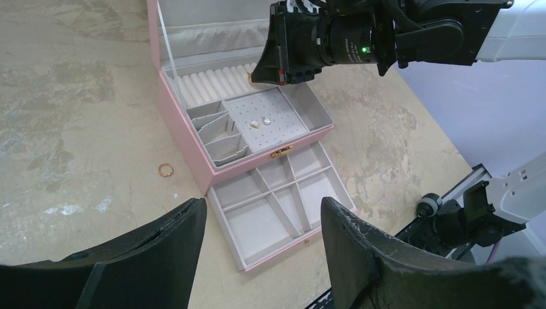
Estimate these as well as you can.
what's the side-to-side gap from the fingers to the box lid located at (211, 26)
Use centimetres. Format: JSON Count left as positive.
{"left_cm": 8.7}

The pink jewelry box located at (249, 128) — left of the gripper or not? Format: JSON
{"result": true}

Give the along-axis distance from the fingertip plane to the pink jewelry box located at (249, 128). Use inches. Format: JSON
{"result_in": 8.7}

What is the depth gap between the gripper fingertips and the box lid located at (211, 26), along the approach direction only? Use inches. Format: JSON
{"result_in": 12.9}

